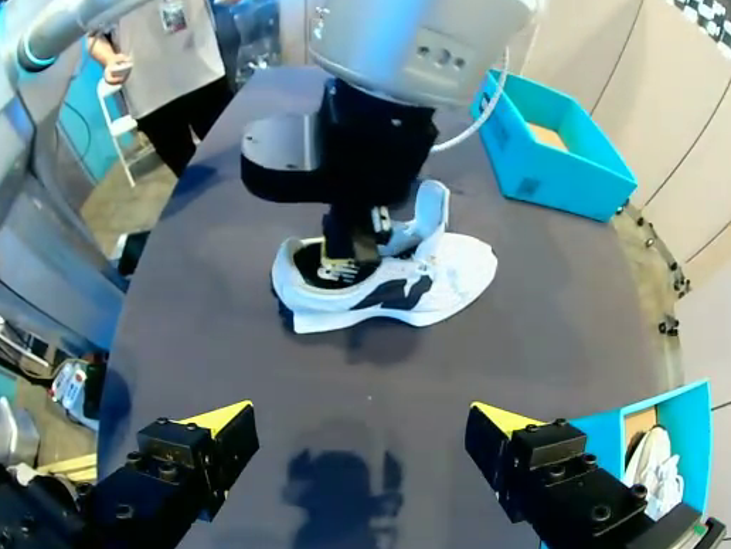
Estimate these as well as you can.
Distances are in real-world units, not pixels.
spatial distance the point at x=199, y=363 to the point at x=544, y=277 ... 538 mm.
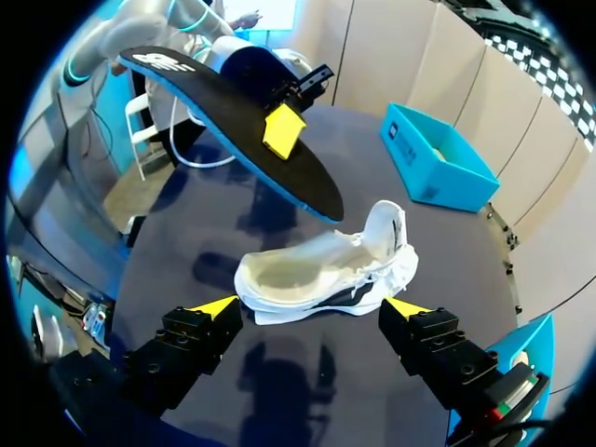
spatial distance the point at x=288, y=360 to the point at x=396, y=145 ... 615 mm.
